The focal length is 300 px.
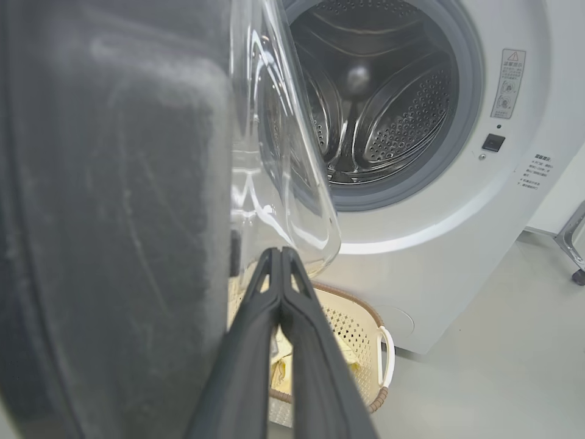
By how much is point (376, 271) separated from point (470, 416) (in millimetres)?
336

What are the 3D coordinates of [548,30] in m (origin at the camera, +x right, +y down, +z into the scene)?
(0.278, -0.205, 0.318)

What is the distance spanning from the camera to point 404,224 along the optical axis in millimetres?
499

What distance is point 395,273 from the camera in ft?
1.755

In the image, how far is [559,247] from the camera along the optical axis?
3.822 feet

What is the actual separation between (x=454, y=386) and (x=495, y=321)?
272 mm

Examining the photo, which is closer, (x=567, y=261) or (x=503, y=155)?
(x=503, y=155)

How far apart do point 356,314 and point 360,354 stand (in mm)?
70

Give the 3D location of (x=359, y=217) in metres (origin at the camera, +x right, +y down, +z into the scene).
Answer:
(0.112, -0.003, 0.515)

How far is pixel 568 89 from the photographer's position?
13.32 inches

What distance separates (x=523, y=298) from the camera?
0.887 m

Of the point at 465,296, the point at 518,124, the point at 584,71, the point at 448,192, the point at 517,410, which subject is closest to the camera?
the point at 584,71

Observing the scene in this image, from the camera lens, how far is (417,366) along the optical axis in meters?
0.642

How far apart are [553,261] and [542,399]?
0.643 metres

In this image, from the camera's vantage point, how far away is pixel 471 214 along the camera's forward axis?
1.460 ft

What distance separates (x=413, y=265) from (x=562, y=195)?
888 millimetres

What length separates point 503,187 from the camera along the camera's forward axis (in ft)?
1.358

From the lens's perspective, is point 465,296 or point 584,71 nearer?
point 584,71

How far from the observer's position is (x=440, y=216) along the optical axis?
18.61 inches

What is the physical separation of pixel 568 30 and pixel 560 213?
101.1cm

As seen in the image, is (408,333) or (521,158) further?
(408,333)

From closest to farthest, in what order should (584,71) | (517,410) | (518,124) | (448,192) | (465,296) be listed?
(584,71) → (518,124) → (448,192) → (465,296) → (517,410)

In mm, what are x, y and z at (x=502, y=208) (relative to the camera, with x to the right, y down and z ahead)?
(295, -16, 430)
